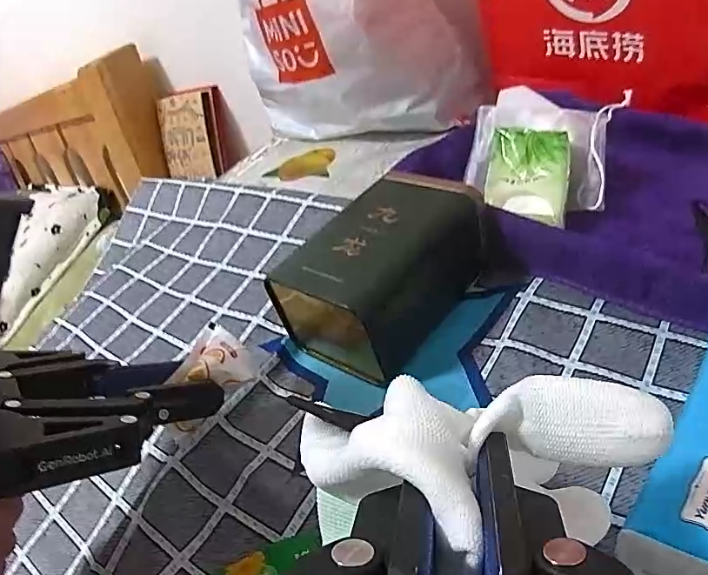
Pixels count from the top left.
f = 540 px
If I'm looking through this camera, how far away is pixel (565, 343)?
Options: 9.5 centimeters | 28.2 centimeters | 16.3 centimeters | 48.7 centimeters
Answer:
28.2 centimeters
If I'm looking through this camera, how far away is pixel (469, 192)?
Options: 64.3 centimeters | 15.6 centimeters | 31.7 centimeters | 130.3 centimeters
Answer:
31.7 centimeters
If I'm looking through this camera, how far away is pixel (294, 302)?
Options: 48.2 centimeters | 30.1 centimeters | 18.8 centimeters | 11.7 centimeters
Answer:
30.1 centimeters
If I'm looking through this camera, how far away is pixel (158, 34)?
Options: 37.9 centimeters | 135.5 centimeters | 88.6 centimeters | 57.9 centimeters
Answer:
88.6 centimeters
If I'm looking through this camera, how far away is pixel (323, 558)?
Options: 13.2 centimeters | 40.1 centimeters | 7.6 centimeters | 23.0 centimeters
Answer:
7.6 centimeters
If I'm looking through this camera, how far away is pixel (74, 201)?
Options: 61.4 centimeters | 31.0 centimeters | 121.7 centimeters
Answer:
121.7 centimeters
